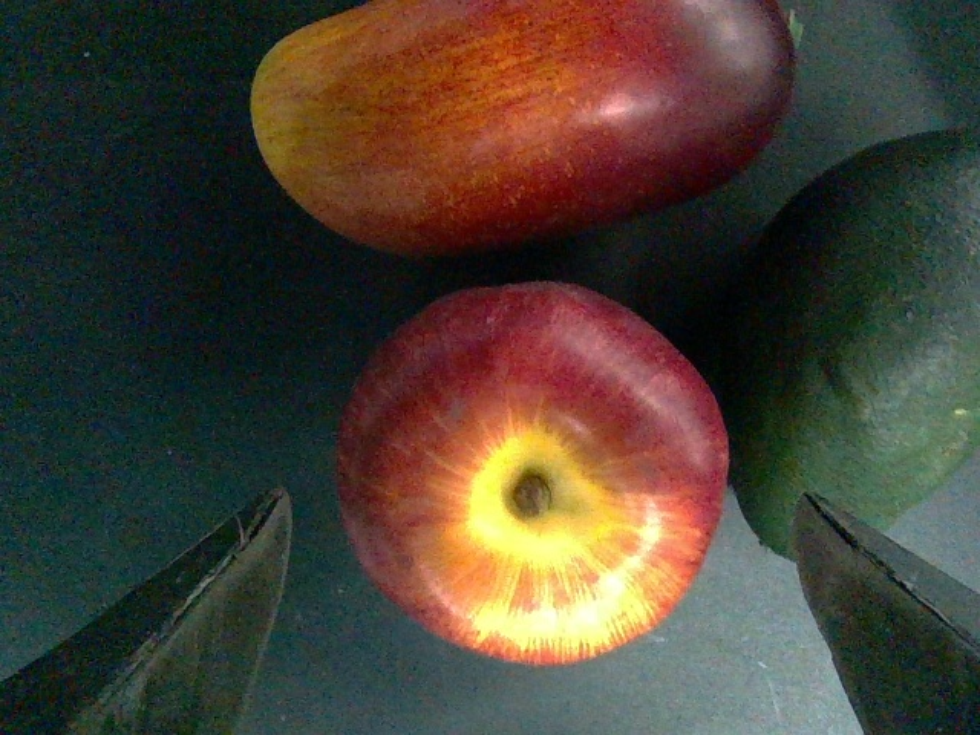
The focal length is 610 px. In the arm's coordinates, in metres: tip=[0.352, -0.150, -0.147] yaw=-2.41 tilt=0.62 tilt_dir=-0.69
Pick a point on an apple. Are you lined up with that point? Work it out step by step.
Apple: pixel (533, 473)
Going straight down, the gripper lands at: (538, 511)
Offset right in the image ≈ -0.001 m
Offset up in the image ≈ 0.006 m
Image right, in the arm's axes = (cos(yaw), sin(yaw)) = (cos(-2.41), sin(-2.41)) = (-0.744, -0.668)
Image up, in the arm's axes = (-sin(yaw), cos(yaw)) = (0.668, -0.744)
Move = offset right × image right + offset up × image up = -0.001 × (-0.744, -0.668) + 0.006 × (0.668, -0.744) = (0.005, -0.004) m
Target = tip + move = (0.352, -0.150) + (0.005, -0.004) = (0.357, -0.154) m
Distance to move = √(0.005² + (-0.004)²) = 0.006 m
Lined up (within 0.02 m)? 0.006 < 0.02, so yes
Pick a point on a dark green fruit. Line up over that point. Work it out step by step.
Dark green fruit: pixel (867, 339)
Going straight down, the gripper lands at: (538, 511)
Offset right in the image ≈ 0.060 m
Offset up in the image ≈ 0.031 m
Image right, in the arm's axes = (cos(yaw), sin(yaw)) = (cos(-2.41), sin(-2.41)) = (-0.744, -0.668)
Image up, in the arm's axes = (-sin(yaw), cos(yaw)) = (0.668, -0.744)
Move = offset right × image right + offset up × image up = 0.060 × (-0.744, -0.668) + 0.031 × (0.668, -0.744) = (-0.024, -0.063) m
Target = tip + move = (0.352, -0.150) + (-0.024, -0.063) = (0.328, -0.213) m
Distance to move = √((-0.024)² + (-0.063)²) = 0.067 m
Lined up already (within 0.02 m)? 0.067 ≥ 0.02, so no
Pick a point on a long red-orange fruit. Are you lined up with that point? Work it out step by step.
Long red-orange fruit: pixel (519, 117)
Going straight down, the gripper lands at: (538, 511)
Offset right in the image ≈ -0.004 m
Offset up in the image ≈ 0.070 m
Image right, in the arm's axes = (cos(yaw), sin(yaw)) = (cos(-2.41), sin(-2.41)) = (-0.744, -0.668)
Image up, in the arm's axes = (-sin(yaw), cos(yaw)) = (0.668, -0.744)
Move = offset right × image right + offset up × image up = -0.004 × (-0.744, -0.668) + 0.070 × (0.668, -0.744) = (0.050, -0.049) m
Target = tip + move = (0.352, -0.150) + (0.050, -0.049) = (0.402, -0.199) m
Distance to move = √(0.050² + (-0.049)²) = 0.070 m
Lined up (within 0.02 m)? 0.070 ≥ 0.02, so no
